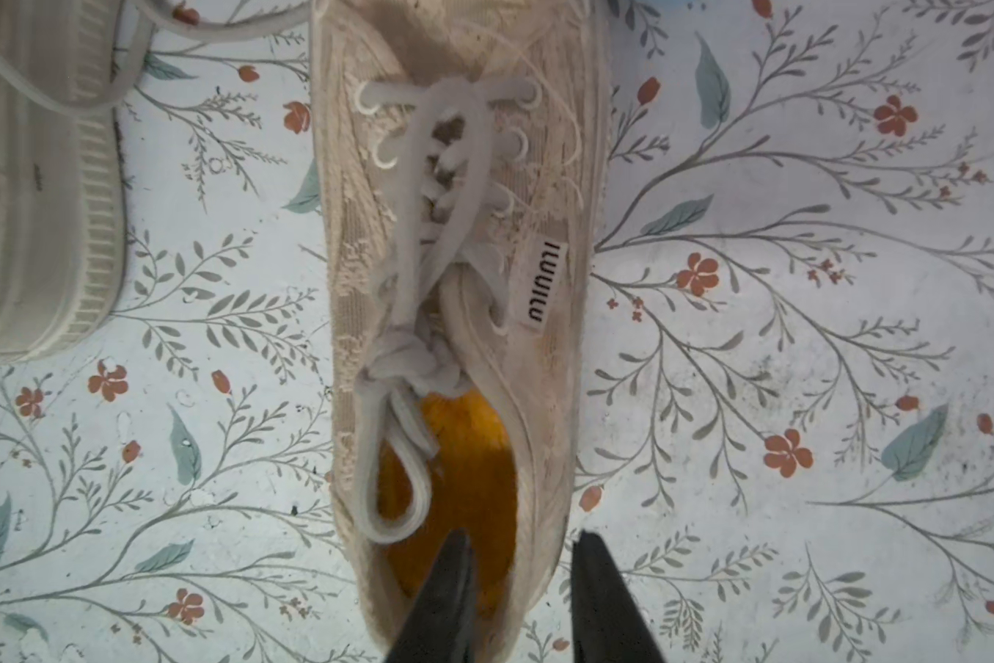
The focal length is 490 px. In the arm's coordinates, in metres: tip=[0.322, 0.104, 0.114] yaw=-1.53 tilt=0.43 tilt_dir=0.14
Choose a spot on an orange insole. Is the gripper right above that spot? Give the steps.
Orange insole: at (456, 486)
Where the gripper would land: (531, 488)
Gap right in the picture ≈ -0.021 m
Gap up in the picture ≈ -0.004 m
Picture right, in the arm's axes = (cos(yaw), sin(yaw)) = (cos(-1.53), sin(-1.53)) = (0.041, -0.999)
Picture up, in the arm's axes = (-sin(yaw), cos(yaw)) = (0.999, 0.041)
Move = gap right × picture right + gap up × picture up = -0.021 × (0.041, -0.999) + (-0.004) × (0.999, 0.041) = (-0.005, 0.021) m
Target = tip + move = (0.322, 0.104) + (-0.005, 0.021) = (0.317, 0.125) m
Distance to move = √((-0.005)² + 0.021²) = 0.022 m
Lined up (within 0.02 m)? 0.022 ≥ 0.02, so no
